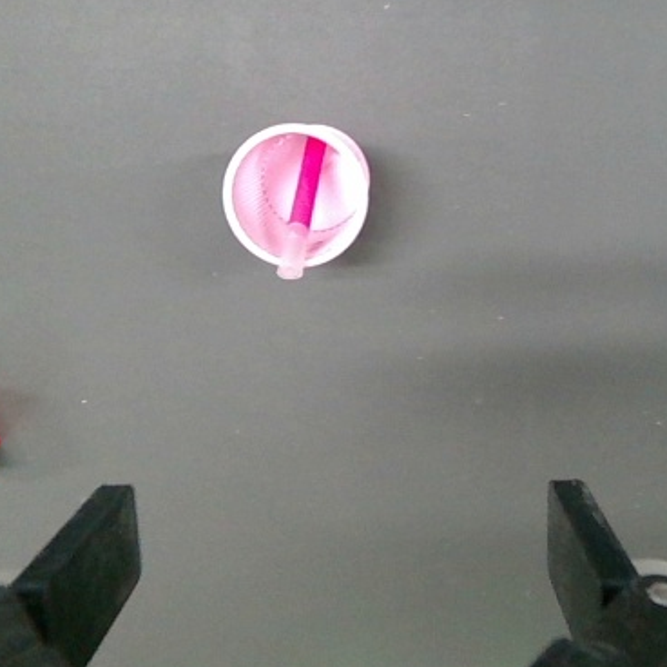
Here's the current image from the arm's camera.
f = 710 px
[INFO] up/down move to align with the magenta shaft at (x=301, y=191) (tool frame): Up by 83mm.
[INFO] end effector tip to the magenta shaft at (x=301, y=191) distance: 332mm.
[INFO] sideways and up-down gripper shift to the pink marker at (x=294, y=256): Left by 50mm / up by 42mm.
